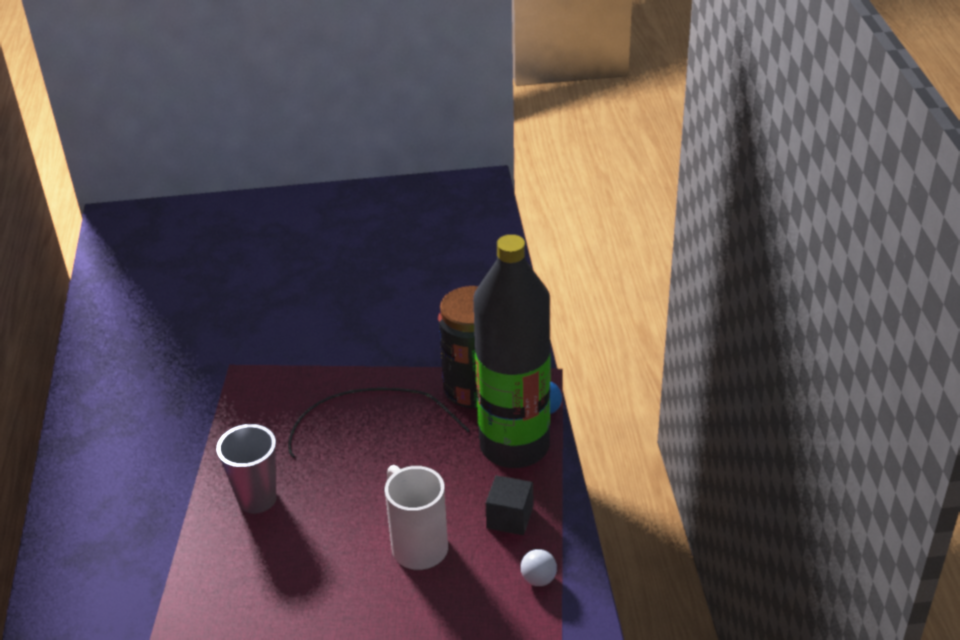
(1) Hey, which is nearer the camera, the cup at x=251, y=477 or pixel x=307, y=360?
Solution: the cup at x=251, y=477
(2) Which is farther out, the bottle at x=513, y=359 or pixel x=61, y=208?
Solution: pixel x=61, y=208
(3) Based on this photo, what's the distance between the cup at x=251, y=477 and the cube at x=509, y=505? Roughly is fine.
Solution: 0.3 m
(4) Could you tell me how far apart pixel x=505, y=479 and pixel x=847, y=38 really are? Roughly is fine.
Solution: 0.6 m
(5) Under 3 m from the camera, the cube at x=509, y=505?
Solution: yes
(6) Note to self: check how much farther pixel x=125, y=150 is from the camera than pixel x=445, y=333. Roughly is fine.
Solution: 0.4 m
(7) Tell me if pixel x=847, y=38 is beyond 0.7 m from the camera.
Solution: yes
